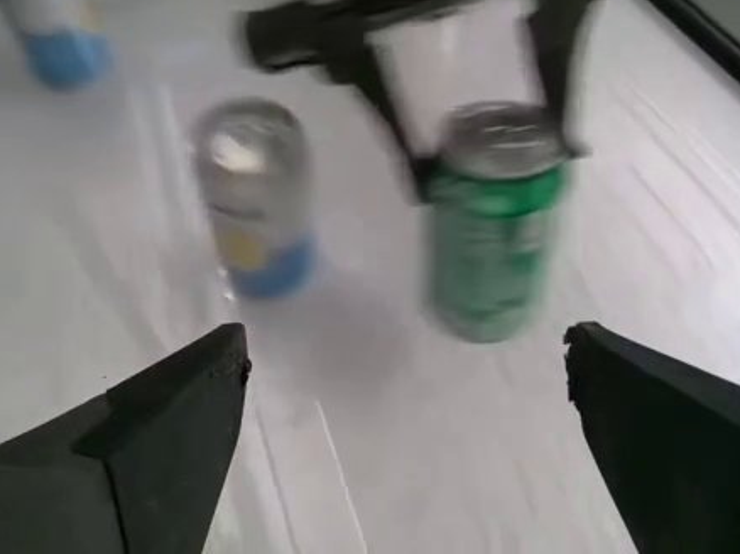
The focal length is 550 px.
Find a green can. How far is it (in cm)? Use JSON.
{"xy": [497, 181], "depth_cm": 22.6}
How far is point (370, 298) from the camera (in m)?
0.375
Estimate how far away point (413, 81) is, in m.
0.501
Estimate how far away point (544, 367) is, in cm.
35.1
